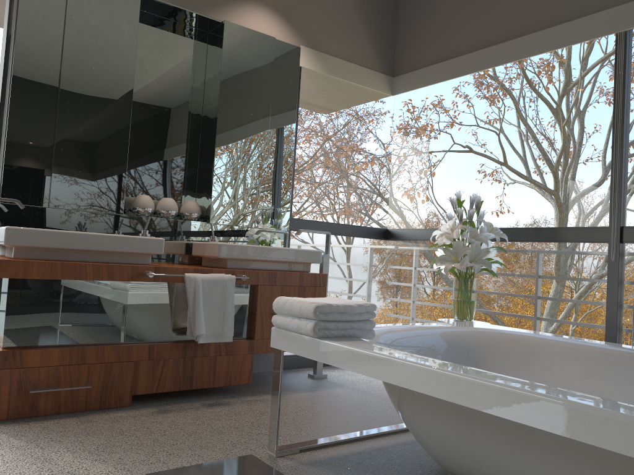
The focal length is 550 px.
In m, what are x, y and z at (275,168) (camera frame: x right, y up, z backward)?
(-0.29, 0.44, -3.82)

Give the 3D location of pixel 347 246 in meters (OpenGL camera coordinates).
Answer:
(0.53, -0.25, -9.56)

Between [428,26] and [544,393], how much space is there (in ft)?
11.8

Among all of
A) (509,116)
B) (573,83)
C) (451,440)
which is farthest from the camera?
(573,83)

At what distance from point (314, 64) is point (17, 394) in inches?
112

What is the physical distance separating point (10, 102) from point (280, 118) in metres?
1.67

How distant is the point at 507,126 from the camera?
589cm

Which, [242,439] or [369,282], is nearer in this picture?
[242,439]

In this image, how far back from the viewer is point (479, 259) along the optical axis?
318 cm

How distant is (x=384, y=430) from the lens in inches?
101

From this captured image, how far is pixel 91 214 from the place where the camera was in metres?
3.08

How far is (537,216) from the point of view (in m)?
5.27

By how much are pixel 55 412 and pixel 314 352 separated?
136 centimetres

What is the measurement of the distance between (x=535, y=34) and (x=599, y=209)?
2.00 meters

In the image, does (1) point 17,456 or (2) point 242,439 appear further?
(2) point 242,439

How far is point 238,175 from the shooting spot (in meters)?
3.63

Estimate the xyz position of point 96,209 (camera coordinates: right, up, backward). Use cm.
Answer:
(-124, 13, -308)

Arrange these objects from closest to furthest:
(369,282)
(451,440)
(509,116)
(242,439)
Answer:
(451,440) < (242,439) < (509,116) < (369,282)

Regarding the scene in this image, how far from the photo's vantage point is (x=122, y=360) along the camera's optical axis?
272cm

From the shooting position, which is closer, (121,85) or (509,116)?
(121,85)

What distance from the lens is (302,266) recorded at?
139 inches

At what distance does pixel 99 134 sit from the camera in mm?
3092

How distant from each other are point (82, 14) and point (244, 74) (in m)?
1.03
